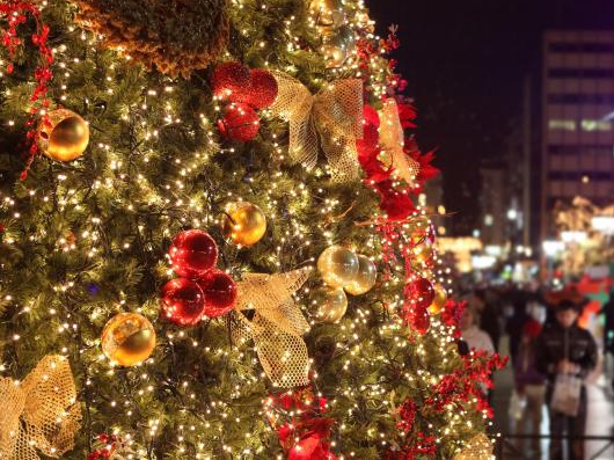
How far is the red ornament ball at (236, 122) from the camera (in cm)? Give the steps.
Edges: (217, 124), (260, 124)
Physical size ≈ 16.4 cm
Size in pixels = 260 − 217 = 43 px
Focal length ≈ 1000 px
Depth = focal length × physical size ÷ size in pixels = 1000 × 16.4 ÷ 43 = 381.4 cm
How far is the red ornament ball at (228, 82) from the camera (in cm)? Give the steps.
Edges: (210, 79), (250, 79)
Physical size ≈ 15.0 cm
Size in pixels = 250 − 210 = 40 px
Depth = focal length × physical size ÷ size in pixels = 1000 × 15.0 ÷ 40 = 375.0 cm
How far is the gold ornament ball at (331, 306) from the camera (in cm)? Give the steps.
Edges: (331, 286), (331, 323)
Physical size ≈ 14.8 cm
Size in pixels = 323 − 286 = 37 px
Depth = focal length × physical size ÷ size in pixels = 1000 × 14.8 ÷ 37 = 400.0 cm
